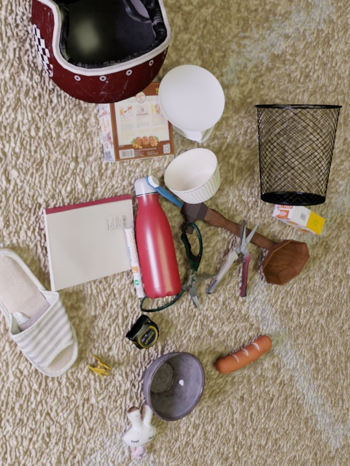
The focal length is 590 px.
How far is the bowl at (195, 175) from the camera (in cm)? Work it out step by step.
Edge pixels: (163, 175), (220, 176)
Real span parallel to the image plane ≈ 11.6 cm
Span in the image = √((220 − 163)² + (176 − 175)²) = 57 px
Depth = focal length × real span ÷ span in the image = 590 × 11.6 ÷ 57 = 120.1 cm
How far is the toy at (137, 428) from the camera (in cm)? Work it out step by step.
Edge pixels: (144, 404), (135, 458)
Real span parallel to the image plane ≈ 11.4 cm
Span in the image = √((144 − 135)² + (458 − 404)²) = 55 px
Depth = focal length × real span ÷ span in the image = 590 × 11.4 ÷ 55 = 122.3 cm
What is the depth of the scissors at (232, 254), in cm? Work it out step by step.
Edge pixels: (256, 224), (243, 297)
Real span parallel to the image plane ≈ 16.6 cm
Span in the image = √((256 − 243)² + (297 − 224)²) = 74 px
Depth = focal length × real span ÷ span in the image = 590 × 16.6 ÷ 74 = 132.4 cm
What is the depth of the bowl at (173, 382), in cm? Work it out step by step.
Edge pixels: (173, 352), (173, 420)
Real span parallel to the image plane ≈ 14.4 cm
Span in the image = 420 − 352 = 68 px
Depth = focal length × real span ÷ span in the image = 590 × 14.4 ÷ 68 = 124.9 cm
